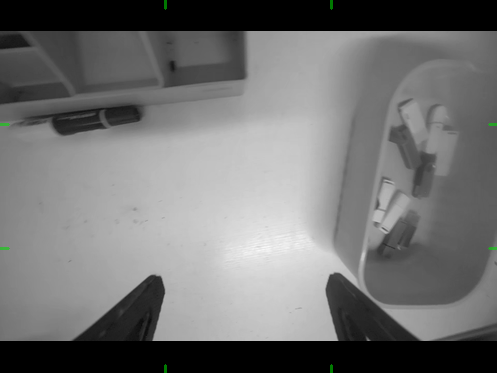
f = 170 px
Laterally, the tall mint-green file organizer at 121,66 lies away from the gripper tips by 128 mm left.
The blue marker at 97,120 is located 213 mm from the end effector's fingertips.
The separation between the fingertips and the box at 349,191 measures 182 mm.
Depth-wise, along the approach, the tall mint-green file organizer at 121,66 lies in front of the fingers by 147 mm.
